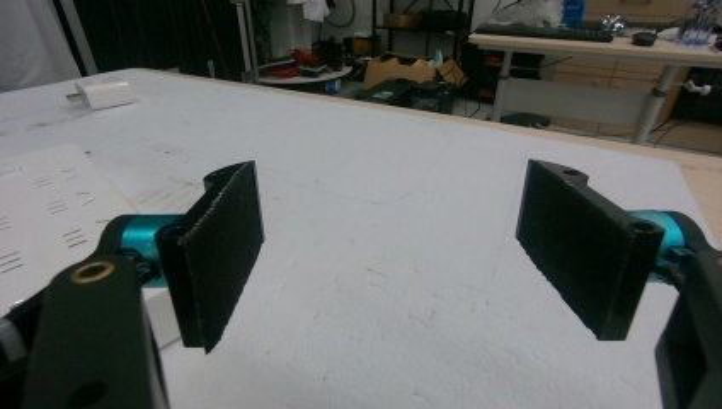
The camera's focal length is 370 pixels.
the white charger @ <104, 92>_width ... 3.5 centimetres.
real length of the white charger @ <104, 92> ... 8.6 centimetres.
the white charger @ <104, 92> camera depth ... 44.9 centimetres.
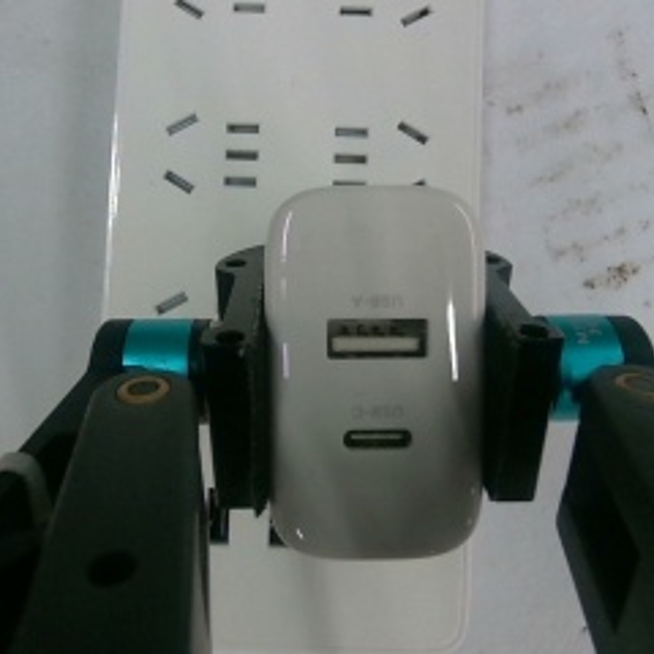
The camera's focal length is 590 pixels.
the white charger @ <377, 298> camera depth ... 9.4 centimetres.
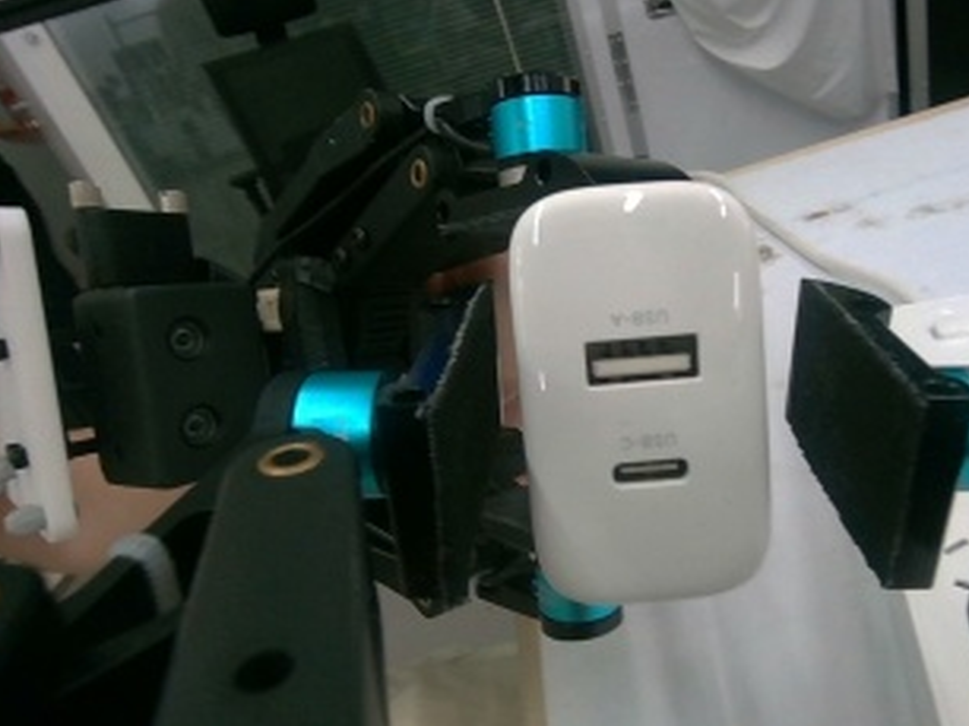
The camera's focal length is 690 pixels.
the white charger @ <631, 255> camera depth ... 8.5 centimetres.
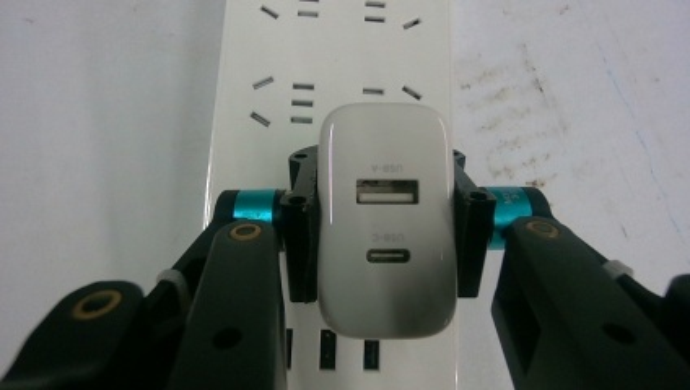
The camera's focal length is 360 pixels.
the white charger @ <386, 244> camera depth ... 8.8 centimetres.
